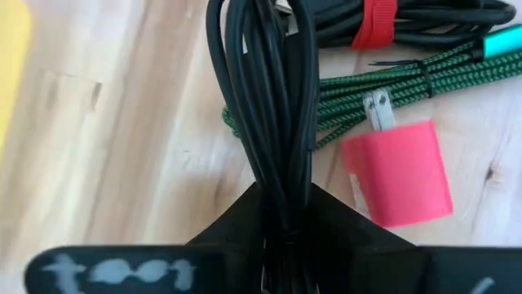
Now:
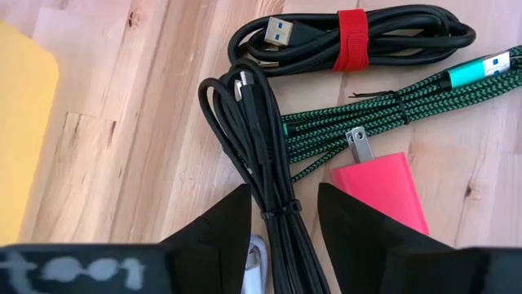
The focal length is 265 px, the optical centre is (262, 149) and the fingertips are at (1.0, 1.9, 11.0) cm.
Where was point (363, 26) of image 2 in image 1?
out of view
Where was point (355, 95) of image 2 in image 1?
[375, 62]
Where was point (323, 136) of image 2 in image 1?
[338, 107]
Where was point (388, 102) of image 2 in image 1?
[413, 72]
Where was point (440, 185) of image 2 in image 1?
[460, 166]
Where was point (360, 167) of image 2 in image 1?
[381, 136]
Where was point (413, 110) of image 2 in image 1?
[440, 82]
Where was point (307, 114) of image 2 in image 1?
[321, 83]
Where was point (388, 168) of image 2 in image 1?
[413, 137]
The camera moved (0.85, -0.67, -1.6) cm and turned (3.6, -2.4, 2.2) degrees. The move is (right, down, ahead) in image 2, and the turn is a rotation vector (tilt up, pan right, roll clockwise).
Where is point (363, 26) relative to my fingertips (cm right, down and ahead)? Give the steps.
Same point in image 1: out of view, so can't triangulate
Depth by eye ≈ 13.4 cm
Right of the camera = (x − centre x) × depth / focal length = (363 − 262) × 13.4 / 265 = 5.1 cm
Down from the camera = (y − centre y) × depth / focal length = (26 − 149) × 13.4 / 265 = -6.2 cm
Offset = (right, down, depth) − fingertips = (5.1, -6.2, 13.4) − (1.0, 1.9, 11.0) = (4.1, -8.1, 2.4) cm
Between the fingers? no
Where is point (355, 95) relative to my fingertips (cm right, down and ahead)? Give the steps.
Same point in image 1: (375, 62)
Lens distortion: small
With the camera's turn undone = (375, 62) rotated by (-3.6, 2.4, -2.2) degrees = (383, 74)
Disparity in x = 383 − 355 = 28 px
Pixels from centre = 383 − 262 = 121 px
Depth = (focal length × move right − pixels from centre × move ahead) / disparity = (265 × 0.85 − 121 × (-1.6)) / 28 = (225.25 − (-193.6)) / 28 = 418.85 / 28 = 15.0 cm
Right of the camera = (x − centre x) × depth / focal length = (355 − 262) × 15.0 / 265 = 5.3 cm
Down from the camera = (y − centre y) × depth / focal length = (95 − 149) × 15.0 / 265 = -3.1 cm
Offset = (right, down, depth) − fingertips = (5.3, -3.1, 15.0) − (1.0, 1.9, 11.0) = (4.3, -5.0, 4.0) cm
Between the fingers? no
